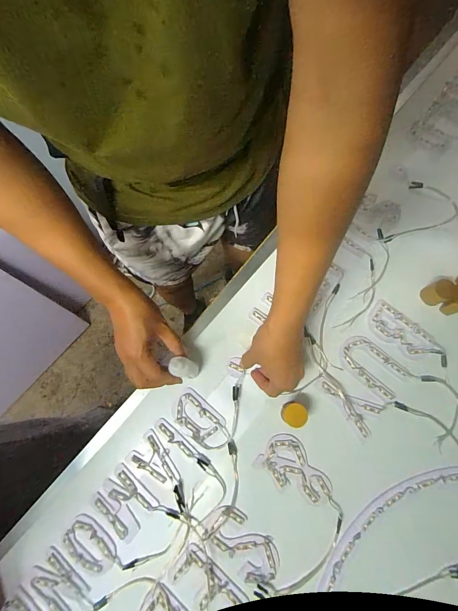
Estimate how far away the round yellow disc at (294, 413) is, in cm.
46.3
